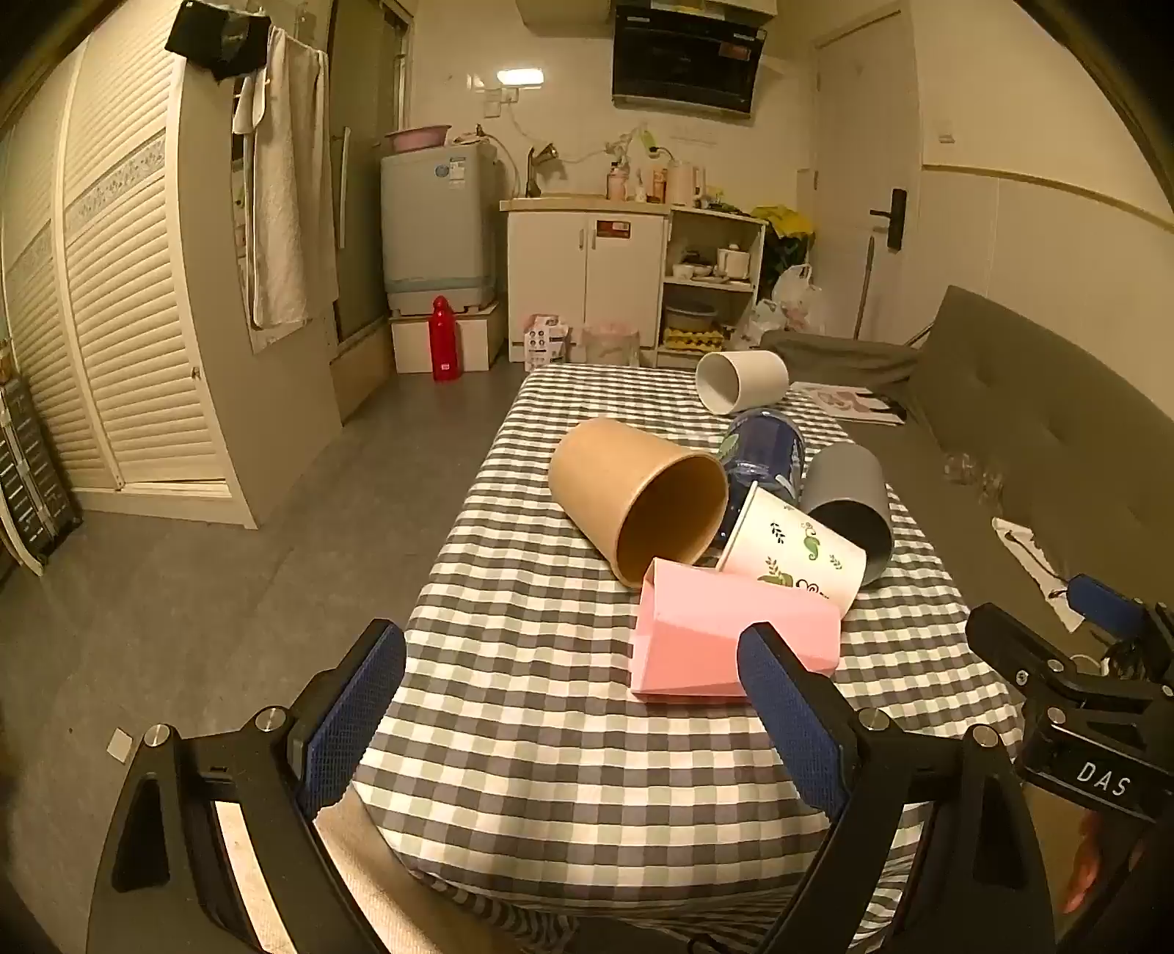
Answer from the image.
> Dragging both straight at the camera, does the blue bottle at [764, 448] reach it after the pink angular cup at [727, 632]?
yes
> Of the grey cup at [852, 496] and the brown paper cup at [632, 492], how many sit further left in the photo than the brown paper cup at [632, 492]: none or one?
none
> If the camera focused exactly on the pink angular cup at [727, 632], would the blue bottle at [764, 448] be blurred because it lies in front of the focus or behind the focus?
behind the focus
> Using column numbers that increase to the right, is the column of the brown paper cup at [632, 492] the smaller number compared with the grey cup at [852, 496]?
yes
